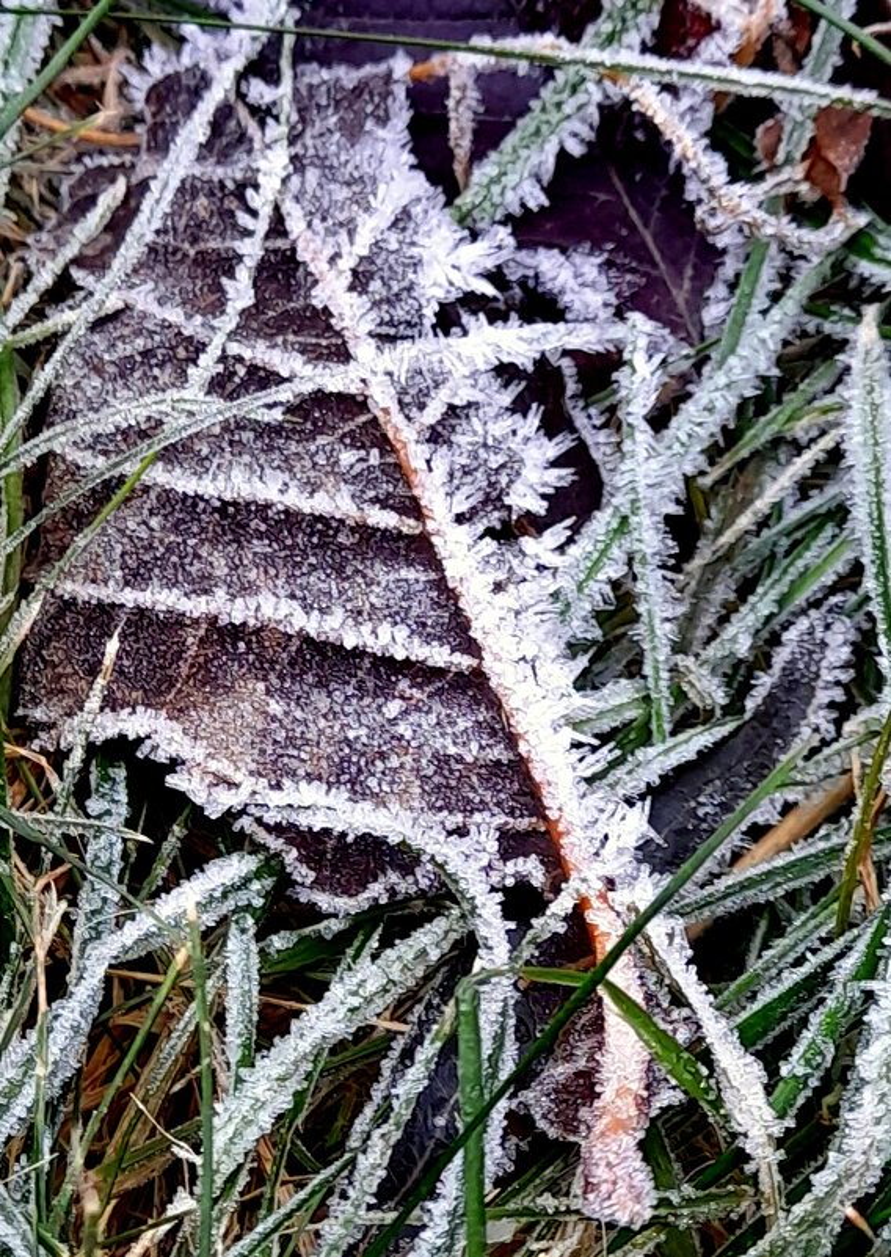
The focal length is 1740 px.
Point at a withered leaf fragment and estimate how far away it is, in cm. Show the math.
Pixel: (323, 523)
Edge pixels: (182, 52), (596, 1210)
Size in the image = √((596 - 182)² + (1210 - 52)²) = 1230 px
Physical size ≈ 9.1 cm
Distance from the camera = focal length × physical size / size in the image = 1740 × 9.1 / 1230 = 12.9 cm
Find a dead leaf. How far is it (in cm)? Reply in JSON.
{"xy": [836, 151], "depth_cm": 13.6}
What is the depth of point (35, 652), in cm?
13.5
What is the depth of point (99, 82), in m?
0.144
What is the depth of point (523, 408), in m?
0.134
